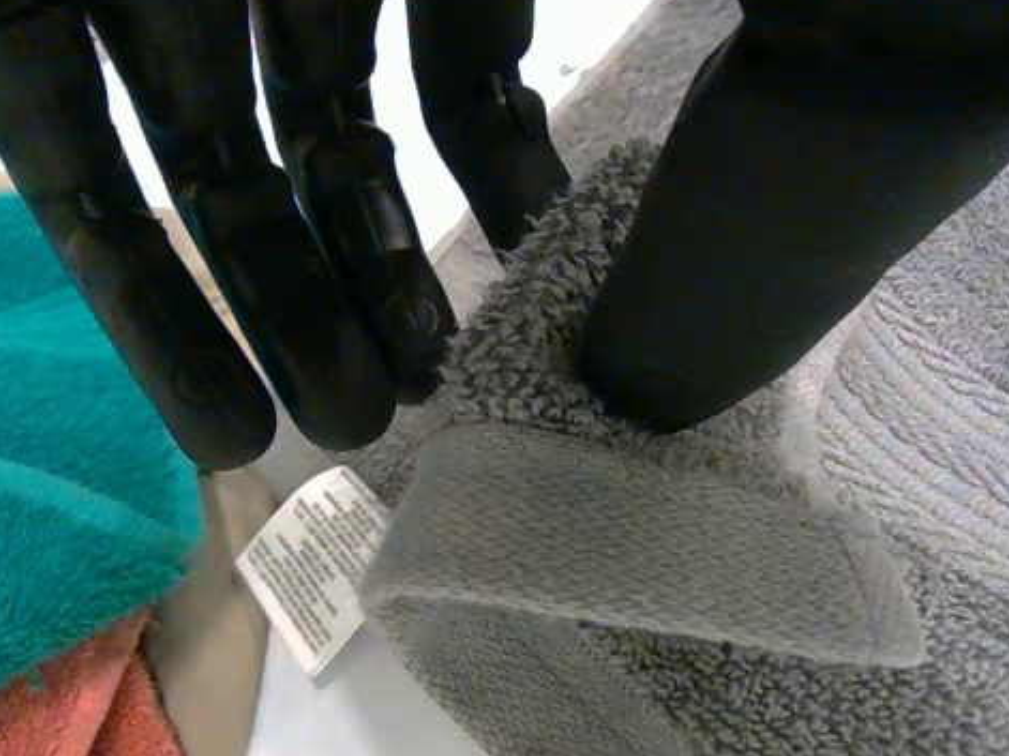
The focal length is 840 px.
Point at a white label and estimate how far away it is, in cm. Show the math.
Pixel: (315, 572)
Opposite edges: (269, 621), (385, 505)
Size in the image = √((385 − 269)² + (621 − 505)²) = 164 px
Real size ≈ 4.3 cm
Depth = focal length × real size / size in the image = 840 × 4.3 / 164 = 22.0 cm
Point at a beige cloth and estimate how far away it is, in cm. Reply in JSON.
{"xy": [213, 662], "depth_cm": 21.9}
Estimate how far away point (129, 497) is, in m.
0.220
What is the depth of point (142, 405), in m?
0.243
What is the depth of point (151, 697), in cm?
21.0
